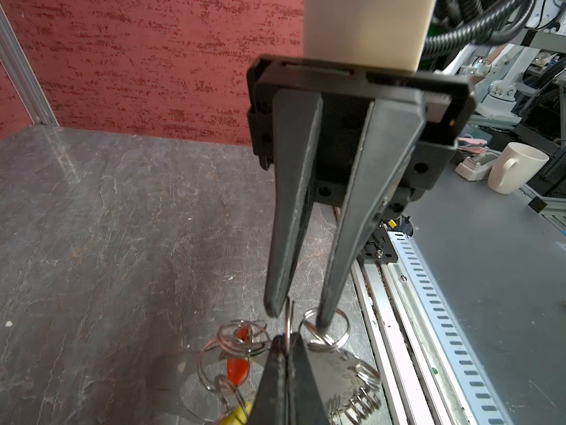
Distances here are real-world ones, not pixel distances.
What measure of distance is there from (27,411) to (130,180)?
13.62 inches

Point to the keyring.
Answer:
(367, 375)

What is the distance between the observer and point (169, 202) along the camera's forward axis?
44.7 cm

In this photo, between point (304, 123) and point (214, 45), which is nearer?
point (304, 123)

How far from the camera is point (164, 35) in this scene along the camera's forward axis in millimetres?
535

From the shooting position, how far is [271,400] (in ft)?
0.213

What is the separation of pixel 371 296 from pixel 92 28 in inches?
29.79

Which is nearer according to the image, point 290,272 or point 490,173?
point 290,272

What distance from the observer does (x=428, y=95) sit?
0.102 metres

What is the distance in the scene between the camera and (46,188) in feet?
1.418

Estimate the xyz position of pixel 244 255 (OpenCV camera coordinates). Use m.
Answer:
(-0.061, 0.063, 0.380)

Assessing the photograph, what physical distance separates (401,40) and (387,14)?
0.012 meters

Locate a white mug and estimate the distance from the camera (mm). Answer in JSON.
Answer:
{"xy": [516, 167], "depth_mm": 549}

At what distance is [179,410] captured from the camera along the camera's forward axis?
9.34 inches

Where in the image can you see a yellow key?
(238,415)

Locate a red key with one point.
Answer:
(238,363)

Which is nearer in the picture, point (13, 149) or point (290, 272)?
point (290, 272)

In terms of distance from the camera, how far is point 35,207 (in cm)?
39.8

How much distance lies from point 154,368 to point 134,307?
0.261 feet

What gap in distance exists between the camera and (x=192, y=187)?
484mm

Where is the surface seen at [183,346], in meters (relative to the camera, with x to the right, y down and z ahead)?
(-0.115, 0.144, 0.278)
